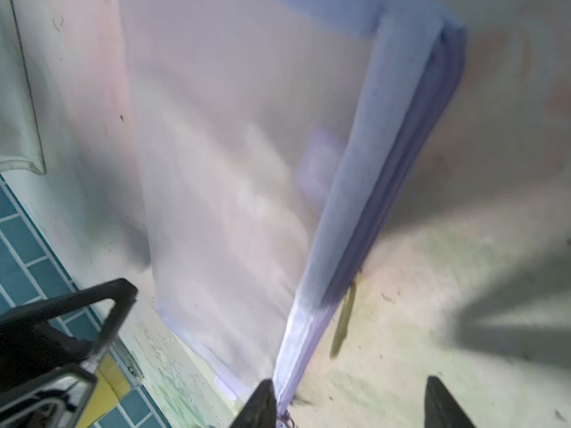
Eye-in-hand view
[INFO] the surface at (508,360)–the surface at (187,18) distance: 14.5 cm
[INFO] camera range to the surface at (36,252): 72.3 cm
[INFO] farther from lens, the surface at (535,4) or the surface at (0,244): The surface at (0,244)
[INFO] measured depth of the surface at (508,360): 8.1 cm
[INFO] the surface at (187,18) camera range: 11.3 cm
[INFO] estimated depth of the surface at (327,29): 7.7 cm
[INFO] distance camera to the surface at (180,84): 13.2 cm
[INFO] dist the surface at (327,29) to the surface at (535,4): 4.5 cm
